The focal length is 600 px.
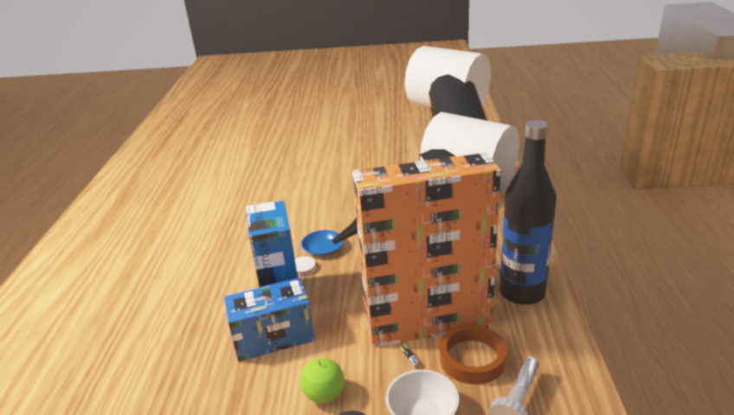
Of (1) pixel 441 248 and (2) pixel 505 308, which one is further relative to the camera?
(2) pixel 505 308

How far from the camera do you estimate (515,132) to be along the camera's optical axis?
0.923m

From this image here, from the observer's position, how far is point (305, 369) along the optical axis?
2.678 ft

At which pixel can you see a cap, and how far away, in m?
[305,266], 1.079 m

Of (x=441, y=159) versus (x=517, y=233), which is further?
(x=517, y=233)

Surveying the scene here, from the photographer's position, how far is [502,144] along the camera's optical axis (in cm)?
89.1

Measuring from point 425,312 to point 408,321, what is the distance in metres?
0.028

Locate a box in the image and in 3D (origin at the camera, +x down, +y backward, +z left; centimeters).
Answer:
(428,245), at (5.4, -83.2, -8.5)

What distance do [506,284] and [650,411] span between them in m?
1.248

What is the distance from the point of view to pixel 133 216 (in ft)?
4.263

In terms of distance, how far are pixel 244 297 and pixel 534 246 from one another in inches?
17.65

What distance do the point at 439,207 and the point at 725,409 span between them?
5.310 ft

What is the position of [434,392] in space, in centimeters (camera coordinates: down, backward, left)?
(25.3, -81.4, -9.3)

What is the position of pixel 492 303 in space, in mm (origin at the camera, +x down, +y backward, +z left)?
(147, -907, -190)

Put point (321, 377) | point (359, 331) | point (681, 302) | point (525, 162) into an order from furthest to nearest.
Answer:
point (681, 302) → point (359, 331) → point (525, 162) → point (321, 377)

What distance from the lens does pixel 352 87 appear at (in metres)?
1.900

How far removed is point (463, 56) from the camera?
1.039m

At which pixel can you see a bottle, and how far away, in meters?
[528, 223], 0.890 meters

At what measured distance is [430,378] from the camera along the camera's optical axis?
817 millimetres

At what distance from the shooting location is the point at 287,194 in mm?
1335
